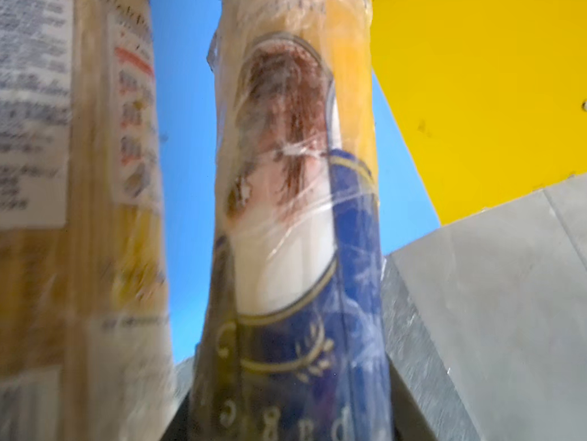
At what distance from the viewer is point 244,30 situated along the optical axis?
81 millimetres

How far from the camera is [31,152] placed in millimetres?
119

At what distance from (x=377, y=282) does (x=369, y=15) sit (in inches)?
2.48

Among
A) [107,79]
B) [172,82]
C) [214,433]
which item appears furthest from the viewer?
[172,82]

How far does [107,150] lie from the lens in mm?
136

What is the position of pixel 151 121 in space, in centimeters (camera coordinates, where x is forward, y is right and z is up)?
(15.8, -6.0, 4.0)

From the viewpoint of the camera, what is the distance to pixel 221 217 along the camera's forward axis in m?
0.072

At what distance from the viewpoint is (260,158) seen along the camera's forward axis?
7.0 cm

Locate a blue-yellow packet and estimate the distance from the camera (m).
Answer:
(297, 191), 0.067 m

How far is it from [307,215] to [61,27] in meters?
0.132

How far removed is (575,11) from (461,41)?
73 mm

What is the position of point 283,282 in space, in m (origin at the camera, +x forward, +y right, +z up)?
(0.064, -0.002, -0.009)

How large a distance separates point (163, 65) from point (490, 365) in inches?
21.09

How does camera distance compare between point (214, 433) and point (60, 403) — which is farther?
point (60, 403)

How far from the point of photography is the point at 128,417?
12.4 cm

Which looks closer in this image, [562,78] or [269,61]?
[269,61]

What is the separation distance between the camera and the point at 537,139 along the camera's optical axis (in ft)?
0.832

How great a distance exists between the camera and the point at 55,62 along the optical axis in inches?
5.16
